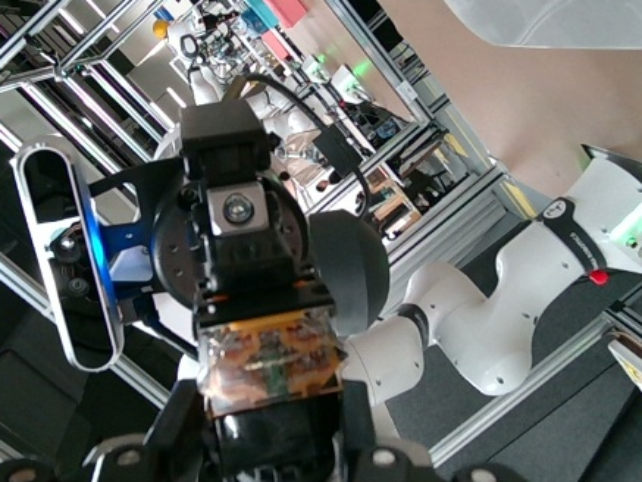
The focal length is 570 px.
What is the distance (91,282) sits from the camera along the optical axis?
26.3 cm

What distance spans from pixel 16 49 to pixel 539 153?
1684mm

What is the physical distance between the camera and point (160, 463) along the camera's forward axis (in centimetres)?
12.2

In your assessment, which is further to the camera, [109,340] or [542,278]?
[542,278]

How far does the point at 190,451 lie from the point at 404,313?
0.75 m

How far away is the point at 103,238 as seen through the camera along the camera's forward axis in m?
0.27

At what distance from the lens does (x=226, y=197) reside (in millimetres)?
166

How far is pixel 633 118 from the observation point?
736 millimetres

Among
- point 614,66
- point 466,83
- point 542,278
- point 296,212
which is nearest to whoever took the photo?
point 296,212

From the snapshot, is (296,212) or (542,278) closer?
(296,212)

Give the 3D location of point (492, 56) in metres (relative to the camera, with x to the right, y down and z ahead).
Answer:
(0.305, -0.328, 0.994)

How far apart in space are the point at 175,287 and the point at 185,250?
0.02m

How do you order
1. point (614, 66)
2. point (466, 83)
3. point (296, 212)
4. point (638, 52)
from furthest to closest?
point (466, 83), point (614, 66), point (638, 52), point (296, 212)

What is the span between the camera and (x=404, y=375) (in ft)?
2.72

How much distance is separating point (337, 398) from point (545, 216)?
83.7 centimetres

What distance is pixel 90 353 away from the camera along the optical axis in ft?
0.90

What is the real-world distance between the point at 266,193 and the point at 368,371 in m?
0.67

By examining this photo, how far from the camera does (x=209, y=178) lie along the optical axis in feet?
0.56

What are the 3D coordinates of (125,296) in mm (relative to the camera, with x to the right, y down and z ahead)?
(-96, 27, 278)

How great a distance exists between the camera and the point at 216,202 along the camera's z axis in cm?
16.4

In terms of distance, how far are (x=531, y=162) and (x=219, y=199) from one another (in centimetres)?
123.6

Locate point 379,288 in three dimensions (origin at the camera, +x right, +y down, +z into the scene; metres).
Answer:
(0.047, 0.038, 0.463)

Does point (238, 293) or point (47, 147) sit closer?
point (238, 293)
